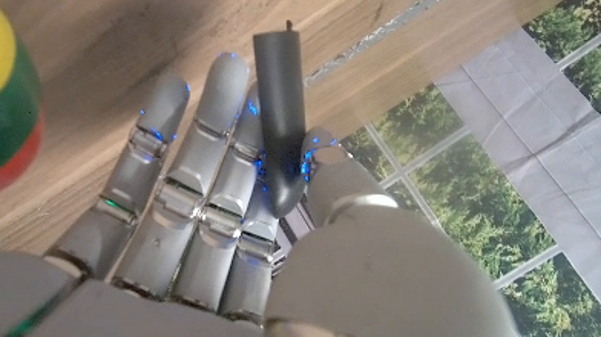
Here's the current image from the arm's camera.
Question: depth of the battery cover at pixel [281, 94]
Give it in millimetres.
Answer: About 126 millimetres.

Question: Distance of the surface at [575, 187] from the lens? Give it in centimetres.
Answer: About 54.8 centimetres.

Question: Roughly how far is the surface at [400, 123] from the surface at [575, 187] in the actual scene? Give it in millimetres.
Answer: About 245 millimetres.

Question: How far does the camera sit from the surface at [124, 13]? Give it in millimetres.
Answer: About 140 millimetres.

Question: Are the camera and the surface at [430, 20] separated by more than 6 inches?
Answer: Yes.

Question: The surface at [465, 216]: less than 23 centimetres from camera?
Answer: No.

